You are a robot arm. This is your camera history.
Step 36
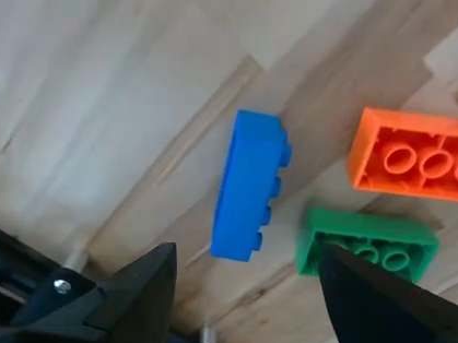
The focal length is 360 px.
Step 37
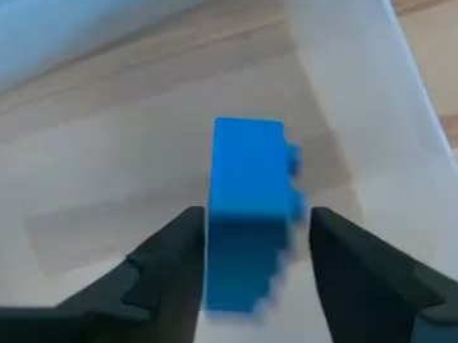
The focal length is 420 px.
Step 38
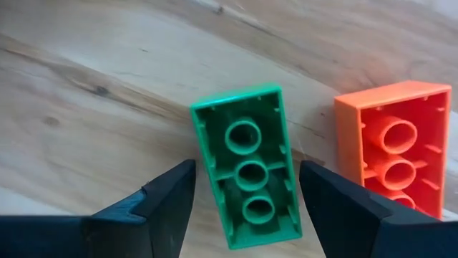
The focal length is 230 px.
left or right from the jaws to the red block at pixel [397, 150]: right
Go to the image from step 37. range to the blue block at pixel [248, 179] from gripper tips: 1.5 cm
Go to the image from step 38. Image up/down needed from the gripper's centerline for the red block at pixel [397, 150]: up
